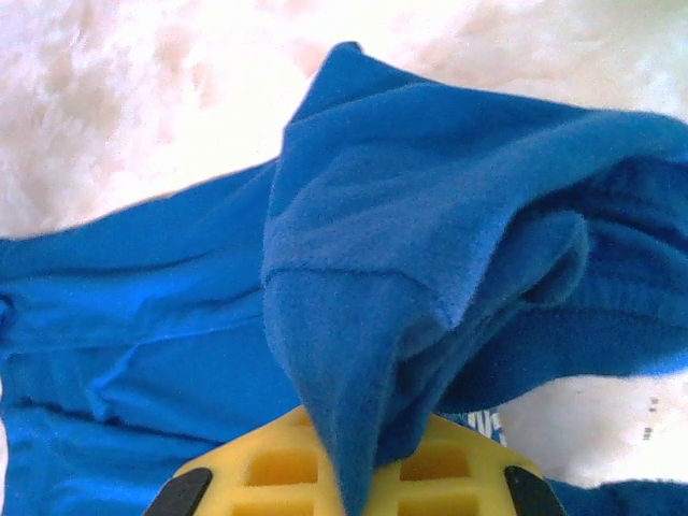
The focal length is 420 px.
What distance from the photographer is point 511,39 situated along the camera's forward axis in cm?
24.2

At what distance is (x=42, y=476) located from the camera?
328 mm

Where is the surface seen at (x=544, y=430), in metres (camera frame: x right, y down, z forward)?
(0.103, 0.087, 0.217)

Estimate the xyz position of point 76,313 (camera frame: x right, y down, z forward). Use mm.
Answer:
(-213, 40, 333)

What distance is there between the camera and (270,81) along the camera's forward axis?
11.75 inches

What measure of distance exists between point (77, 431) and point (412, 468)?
1.126 feet

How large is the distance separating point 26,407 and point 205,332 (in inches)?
7.58

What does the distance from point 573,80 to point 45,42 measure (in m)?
0.452

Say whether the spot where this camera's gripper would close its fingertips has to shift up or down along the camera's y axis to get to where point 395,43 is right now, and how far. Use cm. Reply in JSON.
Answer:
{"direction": "up", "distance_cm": 17.4}

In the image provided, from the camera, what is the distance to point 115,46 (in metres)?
0.359

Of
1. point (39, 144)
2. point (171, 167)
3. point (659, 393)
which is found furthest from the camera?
point (39, 144)

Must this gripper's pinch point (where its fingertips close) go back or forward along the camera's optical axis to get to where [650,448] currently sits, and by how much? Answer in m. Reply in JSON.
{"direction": "forward", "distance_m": 0.106}

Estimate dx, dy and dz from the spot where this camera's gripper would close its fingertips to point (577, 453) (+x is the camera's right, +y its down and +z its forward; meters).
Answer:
(0.117, 0.060, 0.117)

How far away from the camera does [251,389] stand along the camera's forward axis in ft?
0.898

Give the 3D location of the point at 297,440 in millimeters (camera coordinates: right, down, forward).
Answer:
(-8, 31, 73)

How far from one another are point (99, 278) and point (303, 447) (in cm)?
31.4

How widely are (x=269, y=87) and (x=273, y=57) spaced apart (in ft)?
0.074

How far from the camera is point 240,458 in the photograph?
0.066 m

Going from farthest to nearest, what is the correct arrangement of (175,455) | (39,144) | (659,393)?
1. (39,144)
2. (175,455)
3. (659,393)

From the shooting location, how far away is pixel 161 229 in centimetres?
31.1

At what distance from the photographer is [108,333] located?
1.050 ft

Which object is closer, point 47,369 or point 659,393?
point 659,393

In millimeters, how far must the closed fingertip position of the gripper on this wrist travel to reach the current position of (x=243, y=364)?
198

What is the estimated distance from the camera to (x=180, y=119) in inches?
12.82

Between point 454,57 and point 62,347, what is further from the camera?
point 62,347

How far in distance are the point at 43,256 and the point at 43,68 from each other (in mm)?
182

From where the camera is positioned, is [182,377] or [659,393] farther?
[182,377]
